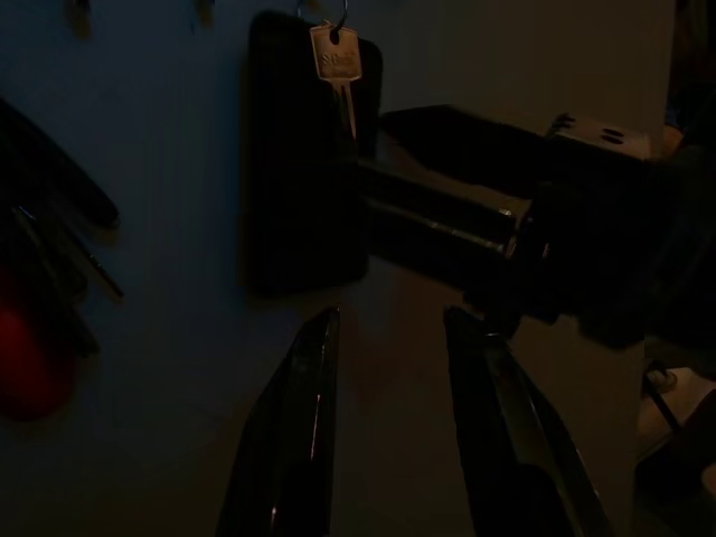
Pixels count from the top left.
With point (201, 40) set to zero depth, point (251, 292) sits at 0.033 m.
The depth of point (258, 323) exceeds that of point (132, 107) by 0.047 m.
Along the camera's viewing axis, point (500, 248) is 0.140 m out.
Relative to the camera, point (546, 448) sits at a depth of 0.070 m.
